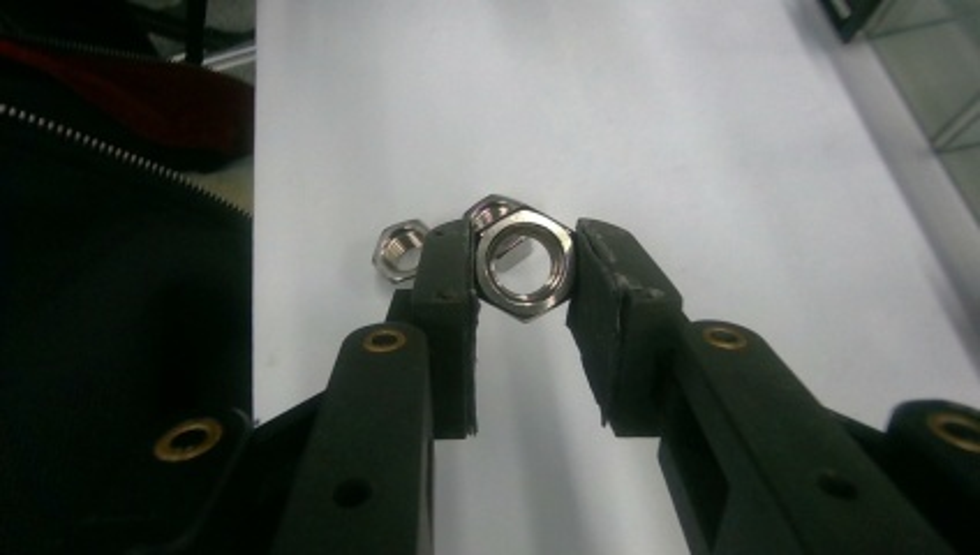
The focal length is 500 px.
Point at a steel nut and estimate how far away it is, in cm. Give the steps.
Location: (403, 237)
Opposite edges: (389, 281), (407, 221)
Apparent span = sqrt((407 - 389)^2 + (281 - 221)^2) = 63 px
Actual span ≈ 2.1 cm
Distance from the camera = focal length * actual span / apparent span = 500 * 2.1 / 63 = 16.7 cm
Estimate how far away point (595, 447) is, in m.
0.140
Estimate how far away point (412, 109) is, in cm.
19.6
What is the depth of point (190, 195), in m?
0.210
